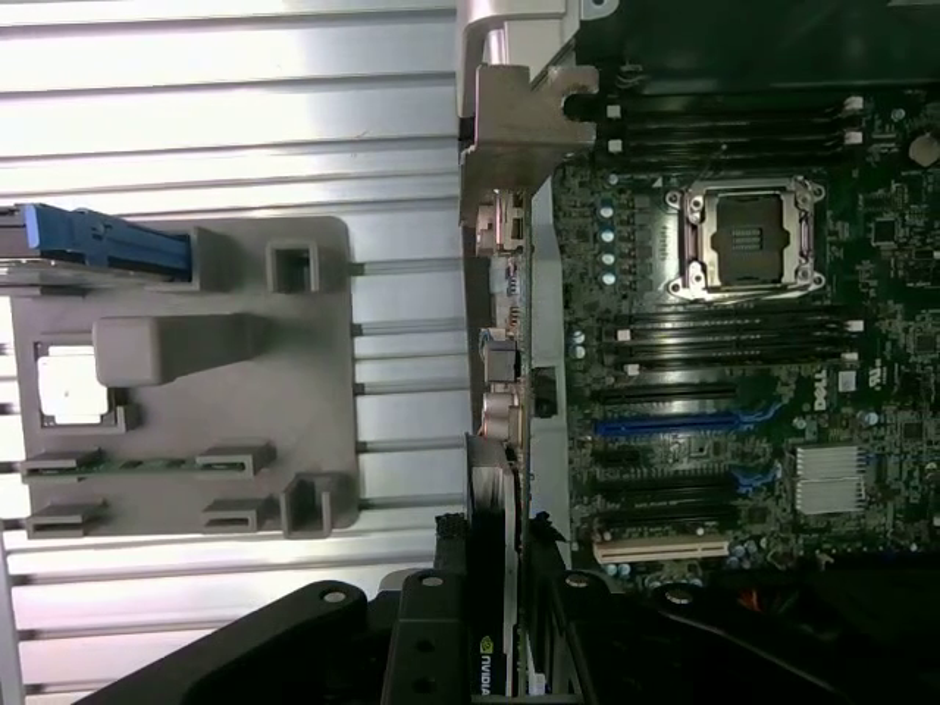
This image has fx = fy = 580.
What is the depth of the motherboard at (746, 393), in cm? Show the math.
True size ≈ 30.1 cm
Opposite edges: (746, 97), (746, 569)
Size in pixels = 569 - 97 = 472 px
Distance = focal length × true size / size in pixels = 580 × 30.1 / 472 = 37.0 cm
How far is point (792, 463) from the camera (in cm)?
37.9
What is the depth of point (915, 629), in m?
0.302
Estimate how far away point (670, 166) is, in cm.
35.9
